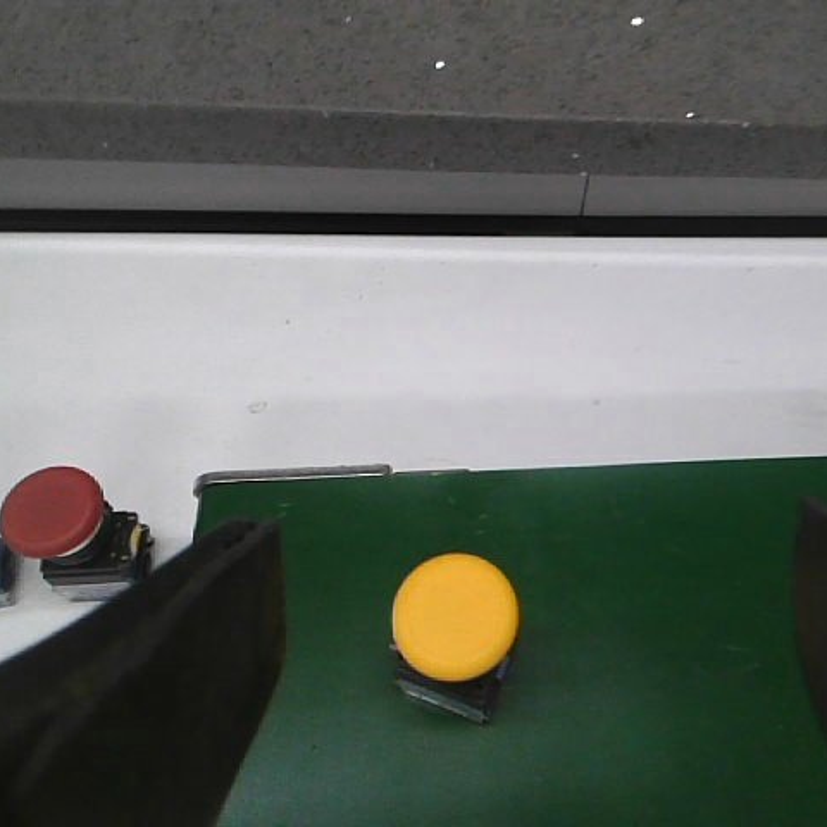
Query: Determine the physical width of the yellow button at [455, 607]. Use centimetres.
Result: 3.7 centimetres
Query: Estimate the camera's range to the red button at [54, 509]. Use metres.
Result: 0.334 metres
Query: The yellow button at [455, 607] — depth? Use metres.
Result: 0.256 metres
